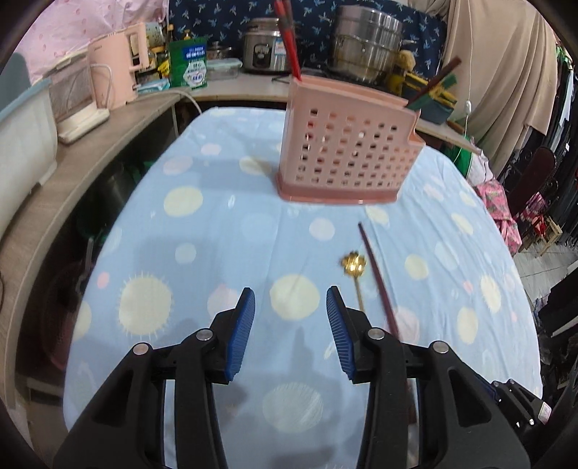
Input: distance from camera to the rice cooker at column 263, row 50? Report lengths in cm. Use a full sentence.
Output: The depth of the rice cooker at column 263, row 50 is 62.0cm.
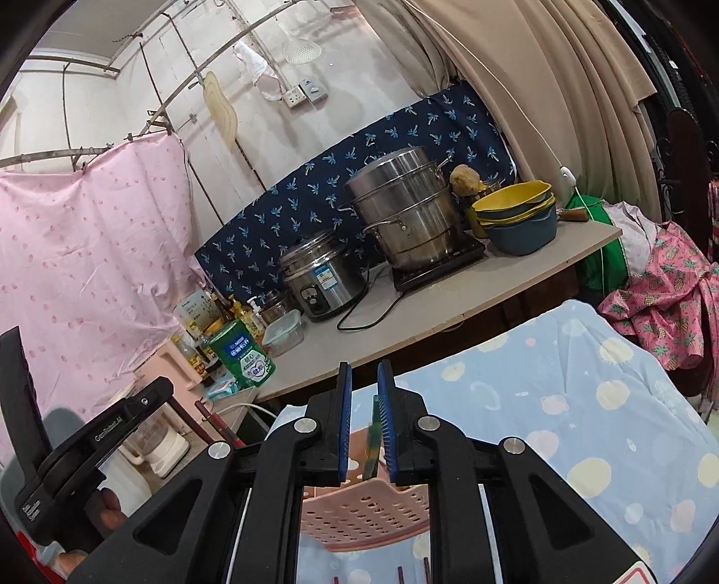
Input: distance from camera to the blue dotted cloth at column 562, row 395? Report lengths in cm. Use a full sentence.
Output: The depth of the blue dotted cloth at column 562, row 395 is 28.9cm.
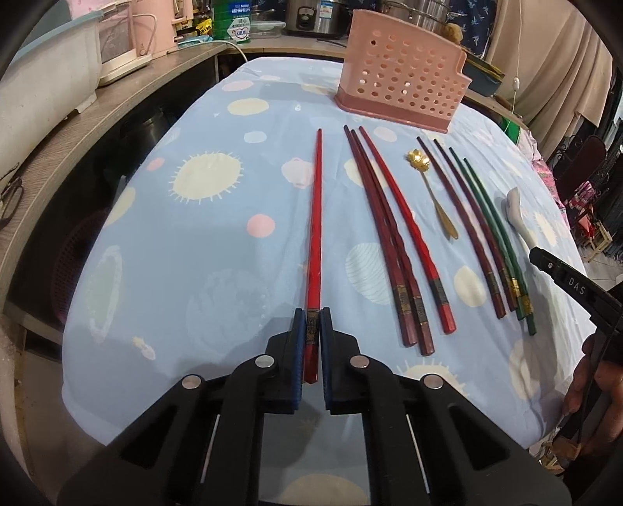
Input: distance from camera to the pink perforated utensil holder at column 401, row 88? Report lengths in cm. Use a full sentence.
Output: The depth of the pink perforated utensil holder at column 401, row 88 is 24.1cm.
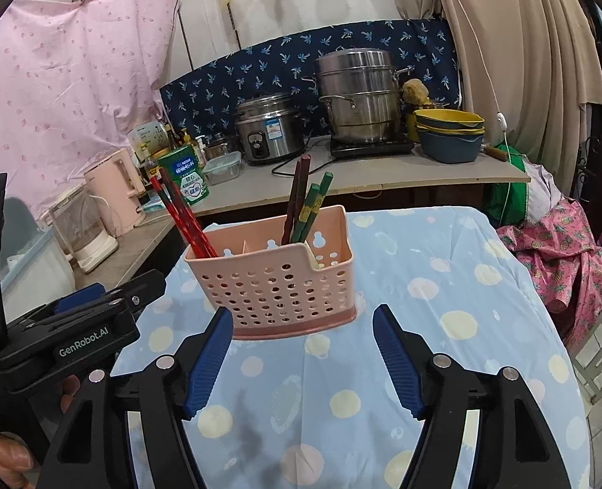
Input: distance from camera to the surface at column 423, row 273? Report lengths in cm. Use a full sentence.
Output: The depth of the surface at column 423, row 273 is 37.3cm.
